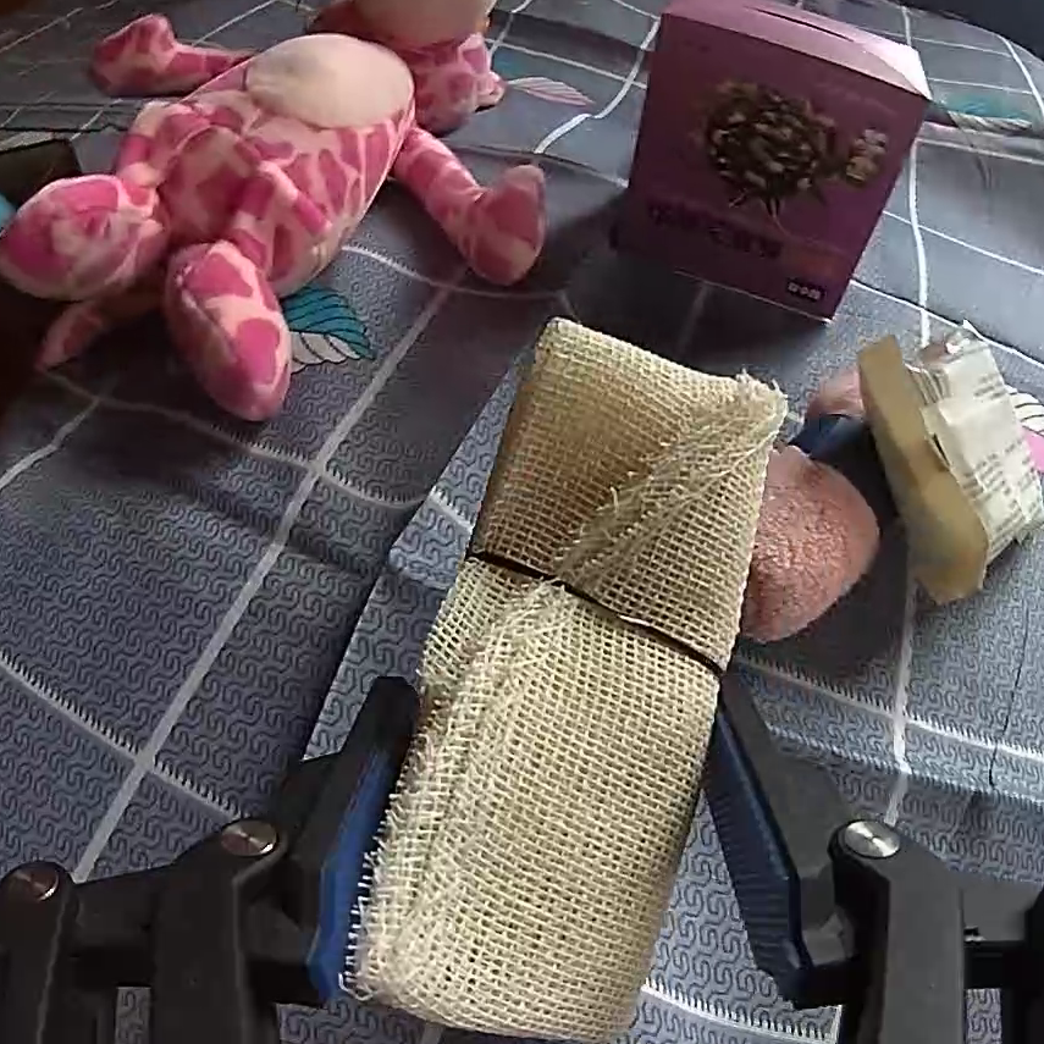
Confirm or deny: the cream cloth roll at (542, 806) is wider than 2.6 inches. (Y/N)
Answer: N
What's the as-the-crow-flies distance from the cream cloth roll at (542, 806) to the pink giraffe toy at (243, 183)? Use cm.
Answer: 22.2 centimetres
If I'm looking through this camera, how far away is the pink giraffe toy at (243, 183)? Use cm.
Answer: Around 22.3 centimetres.
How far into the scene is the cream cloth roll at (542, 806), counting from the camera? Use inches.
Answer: I'd estimate 3.6 inches.
